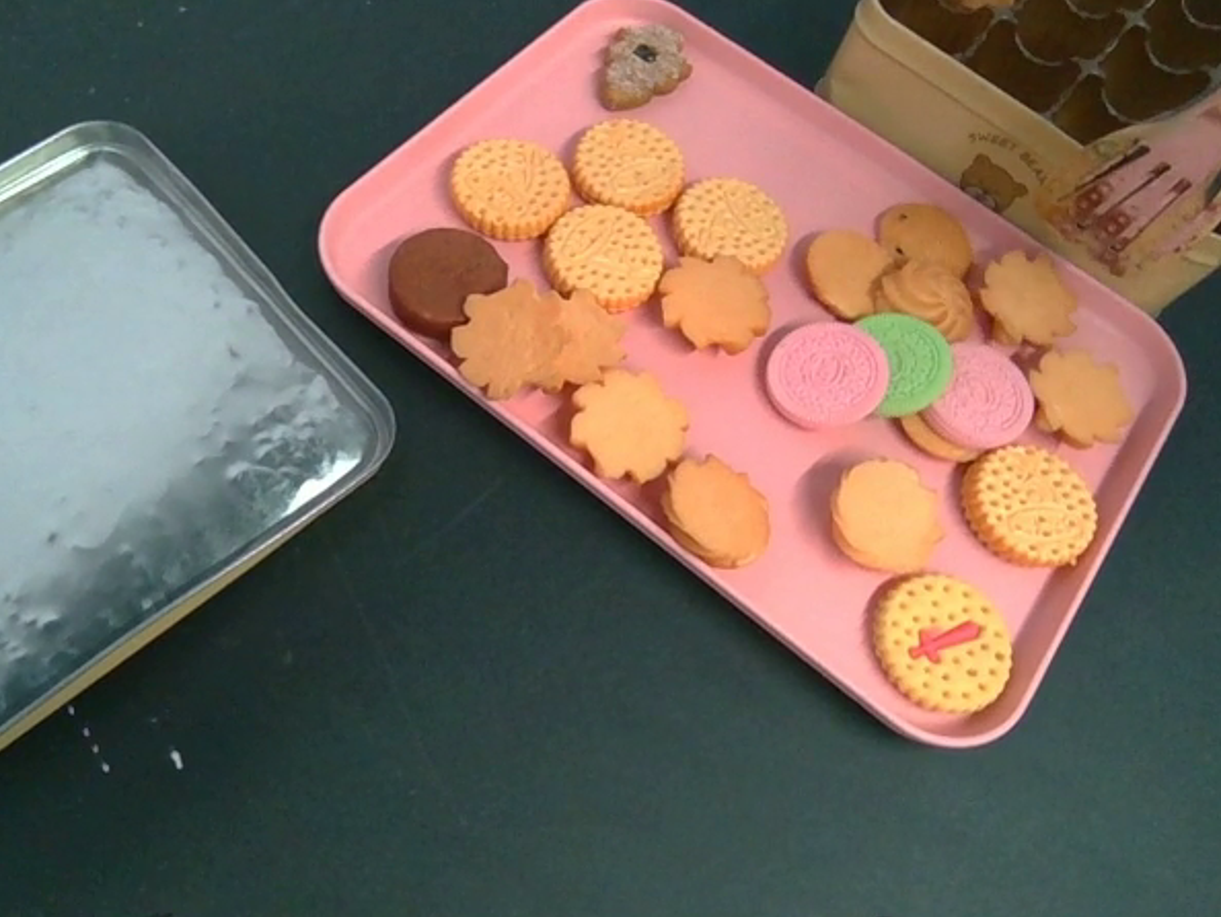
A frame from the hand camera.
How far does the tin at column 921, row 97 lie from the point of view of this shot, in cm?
The depth is 37.1 centimetres.
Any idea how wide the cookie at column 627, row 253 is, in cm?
roughly 4.7 centimetres
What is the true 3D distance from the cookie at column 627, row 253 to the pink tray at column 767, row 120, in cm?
About 11.3 centimetres.
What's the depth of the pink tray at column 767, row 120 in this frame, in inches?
The depth is 15.8 inches.
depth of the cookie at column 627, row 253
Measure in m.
The cookie at column 627, row 253 sits about 0.349 metres away.
